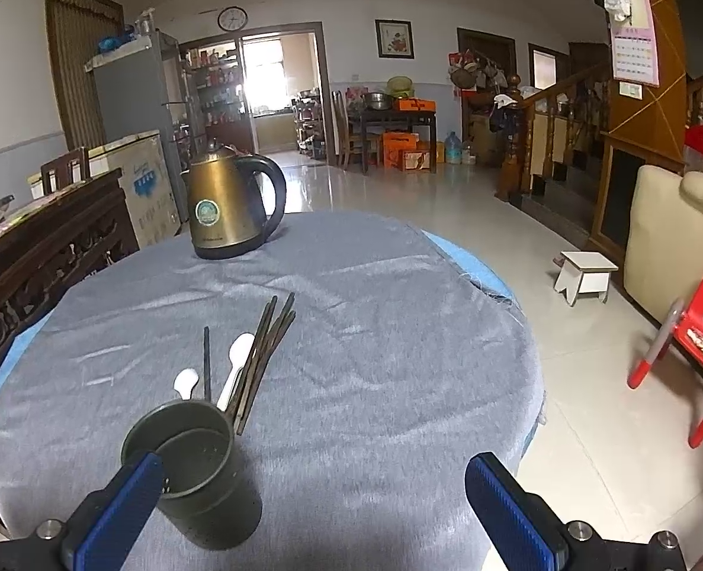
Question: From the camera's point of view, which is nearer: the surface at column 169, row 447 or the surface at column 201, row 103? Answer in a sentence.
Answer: Depth-wise, of the surface at column 169, row 447 and the surface at column 201, row 103, the nearer is the surface at column 169, row 447.

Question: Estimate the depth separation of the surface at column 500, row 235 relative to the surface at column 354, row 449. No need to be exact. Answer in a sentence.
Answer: The range offset of the surface at column 500, row 235 beyond the surface at column 354, row 449 is 200 centimeters.

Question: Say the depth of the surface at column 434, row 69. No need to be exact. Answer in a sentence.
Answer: The surface at column 434, row 69 sits 407 centimeters from the camera.

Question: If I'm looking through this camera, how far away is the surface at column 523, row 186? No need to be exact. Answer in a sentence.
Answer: The distance from the camera to the surface at column 523, row 186 is 289 centimeters.

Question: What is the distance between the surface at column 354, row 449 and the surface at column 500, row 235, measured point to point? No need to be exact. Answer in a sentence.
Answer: The surface at column 354, row 449 and the surface at column 500, row 235 sit about 228 centimeters from each other.

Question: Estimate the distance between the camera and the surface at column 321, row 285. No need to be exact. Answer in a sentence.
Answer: The camera sees the surface at column 321, row 285 at a depth of 55 centimeters.

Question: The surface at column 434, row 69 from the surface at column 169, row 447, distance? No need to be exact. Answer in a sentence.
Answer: The direct distance between the surface at column 434, row 69 and the surface at column 169, row 447 works out to 502 centimeters.

